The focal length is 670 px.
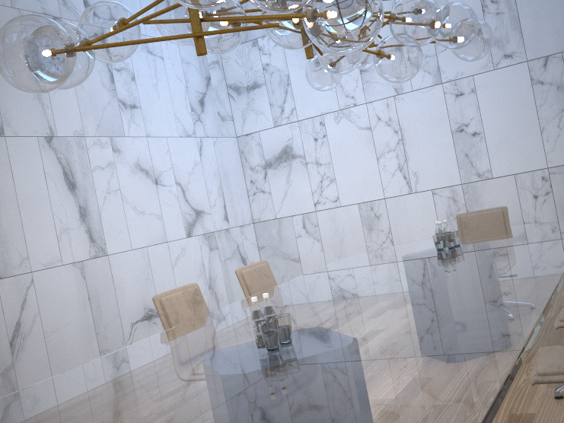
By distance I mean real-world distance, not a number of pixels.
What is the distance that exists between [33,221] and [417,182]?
4.60 m

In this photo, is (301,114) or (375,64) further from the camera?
(301,114)

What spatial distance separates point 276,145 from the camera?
9338 mm

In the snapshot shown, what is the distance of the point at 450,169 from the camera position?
27.1 ft

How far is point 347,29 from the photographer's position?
2.26m

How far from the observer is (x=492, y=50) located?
7.90 metres

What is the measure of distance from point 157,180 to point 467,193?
12.2 feet

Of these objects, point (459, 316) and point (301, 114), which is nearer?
point (459, 316)

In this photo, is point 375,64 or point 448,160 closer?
point 375,64

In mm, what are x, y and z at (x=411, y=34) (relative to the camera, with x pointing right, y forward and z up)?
(686, 3578, 939)

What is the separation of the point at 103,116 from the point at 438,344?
18.9 ft

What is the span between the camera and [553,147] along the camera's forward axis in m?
7.69

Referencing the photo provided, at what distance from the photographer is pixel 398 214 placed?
339 inches

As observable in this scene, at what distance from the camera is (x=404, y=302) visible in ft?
10.5

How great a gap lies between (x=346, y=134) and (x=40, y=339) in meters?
4.63

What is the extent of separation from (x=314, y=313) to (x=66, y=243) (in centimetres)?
386

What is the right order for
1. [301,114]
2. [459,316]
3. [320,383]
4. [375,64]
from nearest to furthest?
[320,383]
[459,316]
[375,64]
[301,114]

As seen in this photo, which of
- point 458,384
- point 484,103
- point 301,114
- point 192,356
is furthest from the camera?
point 301,114

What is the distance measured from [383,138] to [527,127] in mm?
1744

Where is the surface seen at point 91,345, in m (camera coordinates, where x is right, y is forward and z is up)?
(-1.86, 6.59, -1.31)

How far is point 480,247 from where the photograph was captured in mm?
4839

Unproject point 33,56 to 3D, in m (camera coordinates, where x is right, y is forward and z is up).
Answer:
(-0.86, 2.34, 0.54)

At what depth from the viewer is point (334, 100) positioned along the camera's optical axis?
888 cm
